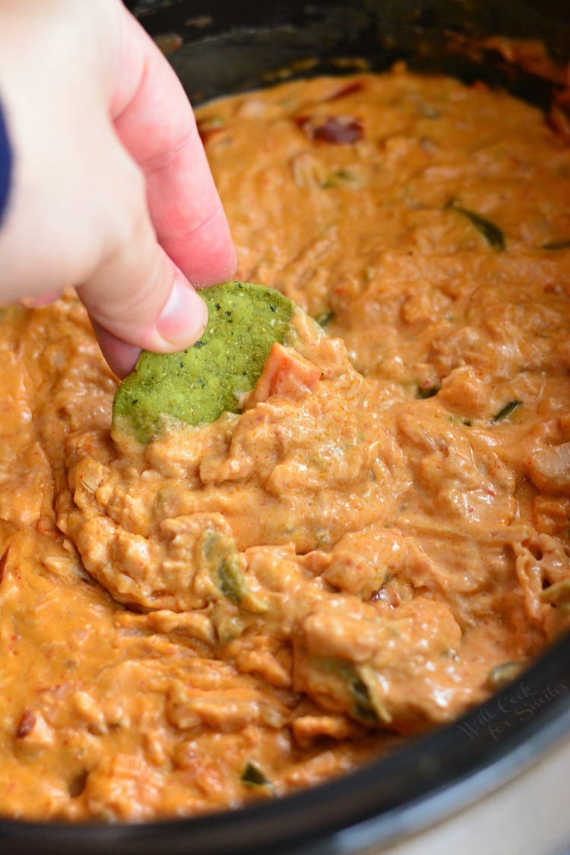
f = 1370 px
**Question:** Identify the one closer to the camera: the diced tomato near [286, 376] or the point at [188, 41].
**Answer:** The diced tomato near [286, 376]

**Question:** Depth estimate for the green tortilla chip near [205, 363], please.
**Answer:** Around 35.3 centimeters

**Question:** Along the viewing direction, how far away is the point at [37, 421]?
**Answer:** Around 38.0 centimeters

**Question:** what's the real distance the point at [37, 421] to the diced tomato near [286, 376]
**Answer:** Around 7.8 centimeters

